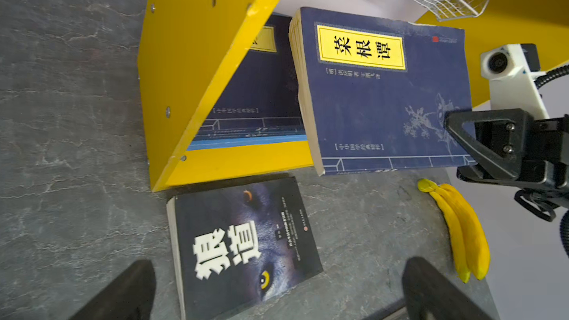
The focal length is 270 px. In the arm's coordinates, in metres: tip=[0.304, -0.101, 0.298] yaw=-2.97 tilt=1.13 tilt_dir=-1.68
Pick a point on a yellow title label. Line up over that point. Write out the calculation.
Yellow title label: pixel (346, 46)
Spot straight below the gripper: (143, 305)
Error right in the image ≈ 0.081 m
Error up in the image ≈ 0.169 m
Image right, in the arm's axes = (cos(yaw), sin(yaw)) = (cos(-2.97), sin(-2.97)) = (-0.985, -0.171)
Image up, in the arm's axes = (-sin(yaw), cos(yaw)) = (0.171, -0.985)
Move = error right × image right + error up × image up = 0.081 × (-0.985, -0.171) + 0.169 × (0.171, -0.985) = (-0.051, -0.180) m
Target = tip + move = (0.304, -0.101) + (-0.051, -0.180) = (0.253, -0.281) m
Length of the move = √((-0.051)² + (-0.180)²) = 0.187 m
Lined up to begin with (within 0.02 m)? 0.187 ≥ 0.02, so no
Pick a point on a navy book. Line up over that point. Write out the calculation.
Navy book: pixel (383, 73)
Spot straight below the gripper: (143, 305)
Error right in the image ≈ 0.121 m
Error up in the image ≈ 0.157 m
Image right, in the arm's axes = (cos(yaw), sin(yaw)) = (cos(-2.97), sin(-2.97)) = (-0.985, -0.171)
Image up, in the arm's axes = (-sin(yaw), cos(yaw)) = (0.171, -0.985)
Move = error right × image right + error up × image up = 0.121 × (-0.985, -0.171) + 0.157 × (0.171, -0.985) = (-0.092, -0.175) m
Target = tip + move = (0.304, -0.101) + (-0.092, -0.175) = (0.212, -0.276) m
Length of the move = √((-0.092)² + (-0.175)²) = 0.198 m
Lined up to begin with (within 0.02 m)? 0.198 ≥ 0.02, so no
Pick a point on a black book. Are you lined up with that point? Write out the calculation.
Black book: pixel (244, 248)
Spot straight below the gripper: (143, 305)
Error right in the image ≈ 0.111 m
Error up in the image ≈ 0.061 m
Image right, in the arm's axes = (cos(yaw), sin(yaw)) = (cos(-2.97), sin(-2.97)) = (-0.985, -0.171)
Image up, in the arm's axes = (-sin(yaw), cos(yaw)) = (0.171, -0.985)
Move = error right × image right + error up × image up = 0.111 × (-0.985, -0.171) + 0.061 × (0.171, -0.985) = (-0.099, -0.079) m
Target = tip + move = (0.304, -0.101) + (-0.099, -0.079) = (0.205, -0.180) m
Length of the move = √((-0.099)² + (-0.079)²) = 0.127 m
Lined up (within 0.02 m)? 0.127 ≥ 0.02, so no
